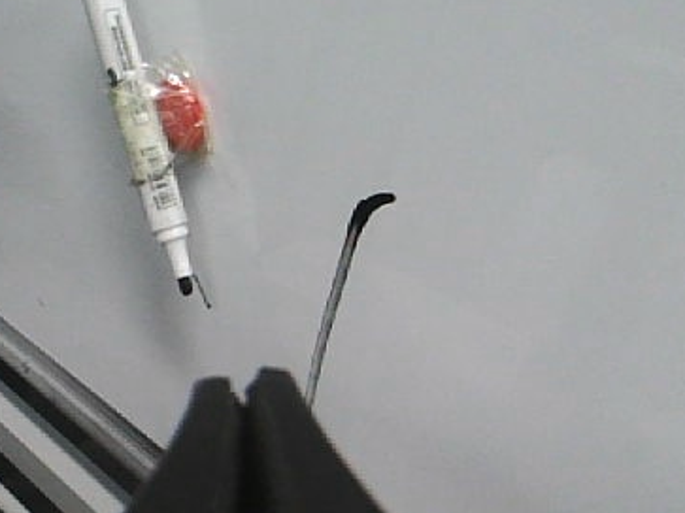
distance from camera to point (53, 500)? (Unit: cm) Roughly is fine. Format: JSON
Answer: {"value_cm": 46}
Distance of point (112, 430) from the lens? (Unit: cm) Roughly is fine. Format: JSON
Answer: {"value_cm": 42}
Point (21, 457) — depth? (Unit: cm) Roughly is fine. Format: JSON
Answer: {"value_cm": 47}
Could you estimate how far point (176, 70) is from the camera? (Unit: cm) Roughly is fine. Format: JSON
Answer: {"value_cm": 34}
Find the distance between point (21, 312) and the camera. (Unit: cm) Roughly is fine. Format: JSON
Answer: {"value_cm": 45}
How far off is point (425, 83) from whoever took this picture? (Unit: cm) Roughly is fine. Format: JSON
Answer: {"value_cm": 28}
